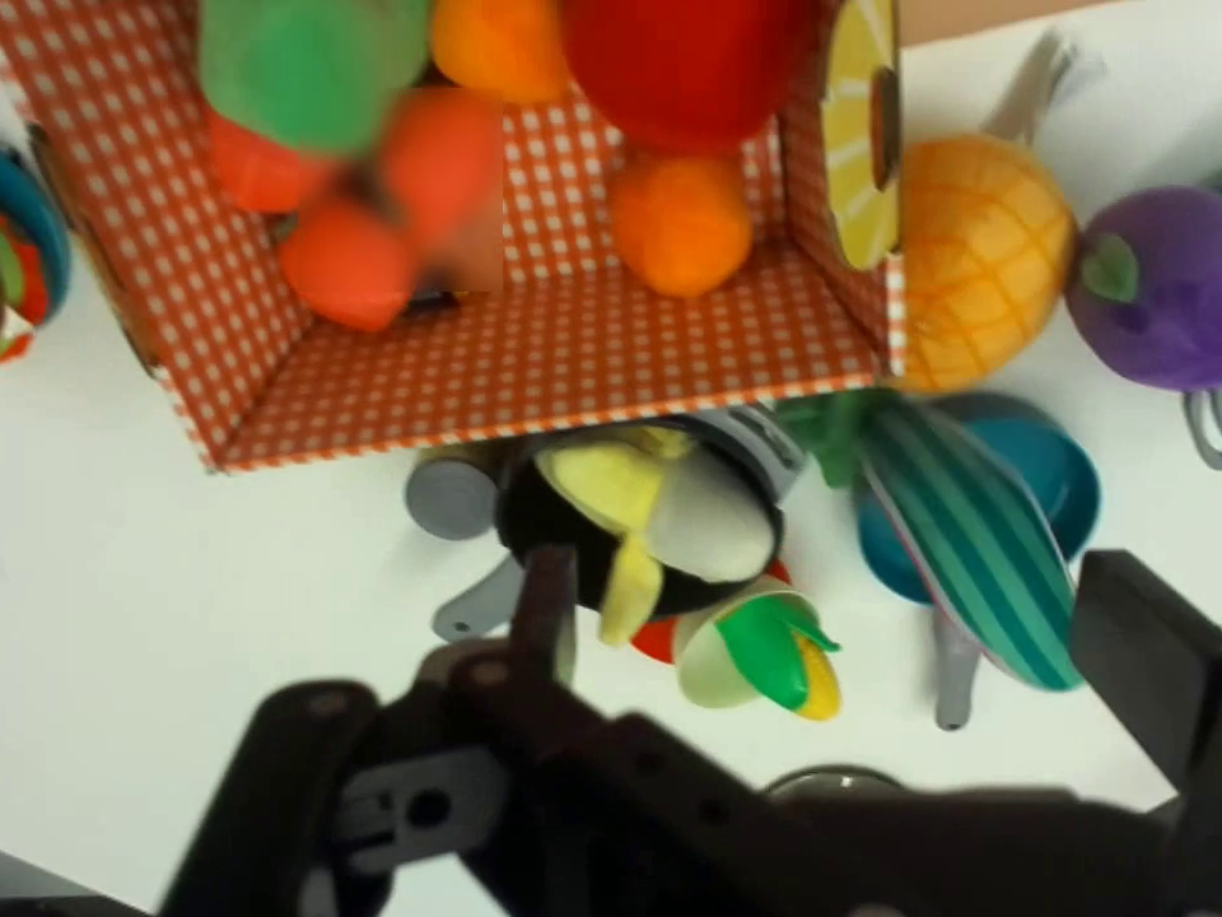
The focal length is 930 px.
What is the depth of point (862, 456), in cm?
37.8
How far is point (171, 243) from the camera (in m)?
0.33
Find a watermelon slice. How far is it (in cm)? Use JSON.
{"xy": [966, 549], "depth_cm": 32.9}
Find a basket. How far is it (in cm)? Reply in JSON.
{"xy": [574, 364], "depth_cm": 36.0}
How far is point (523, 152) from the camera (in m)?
0.38
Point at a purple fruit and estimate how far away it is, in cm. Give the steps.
Position in the image: (1184, 285)
Edge pixels: (1159, 387), (1209, 190)
Size in the image = sqrt((1209 - 1159)^2 + (387 - 190)^2) = 203 px
True size ≈ 6.8 cm
Depth = focal length * true size / size in the image = 930 * 6.8 / 203 = 31.2 cm
